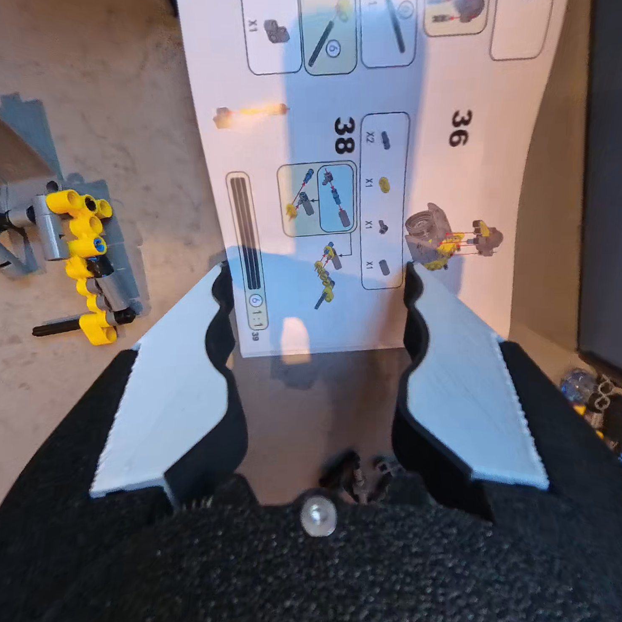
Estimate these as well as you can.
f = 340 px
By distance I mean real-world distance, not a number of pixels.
Between the spot at pixel (267, 117) and the spot at pixel (464, 55), the distance is 0.075 m.
Depth-wise, of the spot at pixel (16, 367) and the spot at pixel (267, 117), the nearer is the spot at pixel (267, 117).
With the spot at pixel (451, 417) set to zero depth, the spot at pixel (527, 273) sits at 0.077 m.
The photo places the spot at pixel (427, 4) at a depth of 0.112 m.
